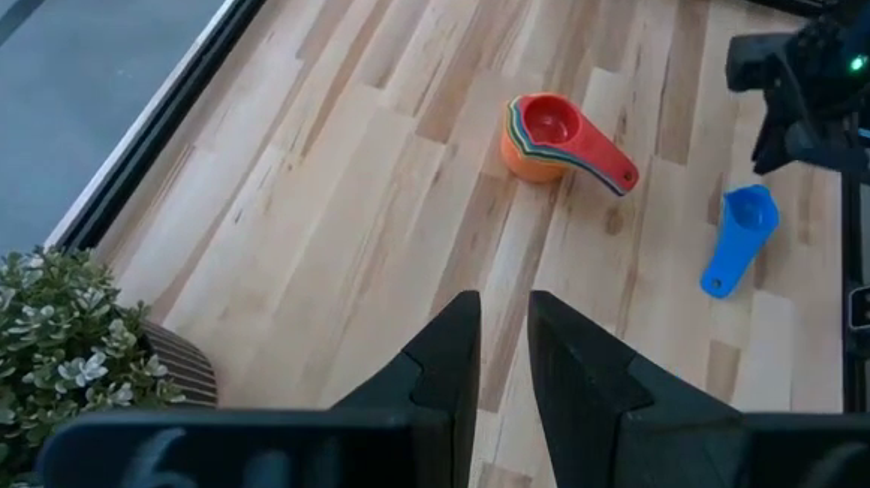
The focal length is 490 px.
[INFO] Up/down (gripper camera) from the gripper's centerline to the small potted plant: down
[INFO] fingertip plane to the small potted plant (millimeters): 121
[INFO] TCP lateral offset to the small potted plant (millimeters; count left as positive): 218
